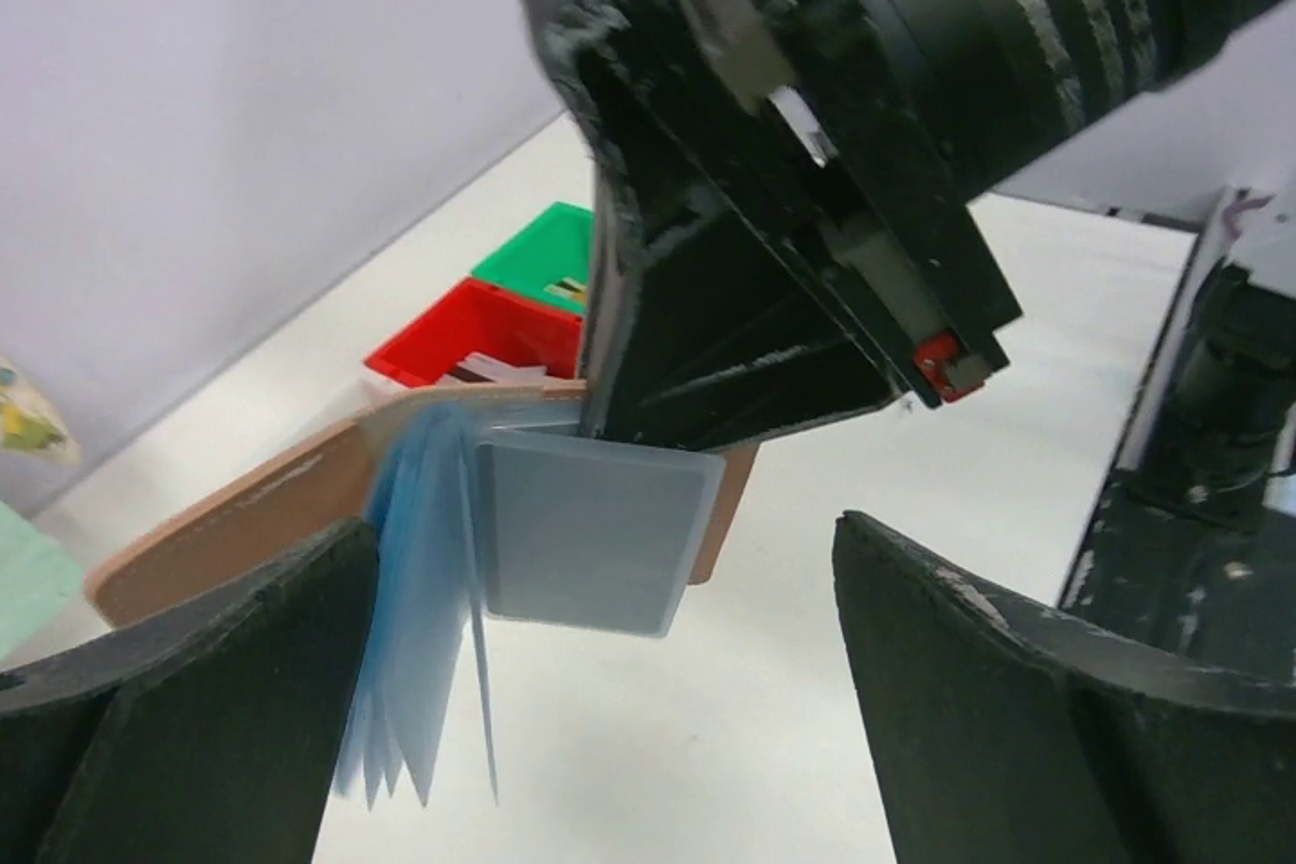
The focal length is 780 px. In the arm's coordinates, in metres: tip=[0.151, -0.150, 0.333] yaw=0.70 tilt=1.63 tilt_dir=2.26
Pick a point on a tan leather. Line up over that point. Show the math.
Tan leather: pixel (249, 522)
Going straight down, the gripper lands: below the picture
Gap right in the picture ~ -0.070 m
Gap up in the picture ~ 0.004 m
Picture right, in the arm's axes = (cos(yaw), sin(yaw)) = (cos(0.70), sin(0.70)) = (0.765, 0.644)
Picture up, in the arm's axes = (-sin(yaw), cos(yaw)) = (-0.644, 0.765)
Move = gap right * picture right + gap up * picture up = -0.070 * (0.765, 0.644) + 0.004 * (-0.644, 0.765) = (-0.056, -0.042) m
Target = tip + move = (0.151, -0.150) + (-0.056, -0.042) = (0.095, -0.192) m
Distance to move = sqrt((-0.056)**2 + (-0.042)**2) = 0.070 m
Lined up before the move (within 0.02 m)? 0.070 >= 0.02, so no
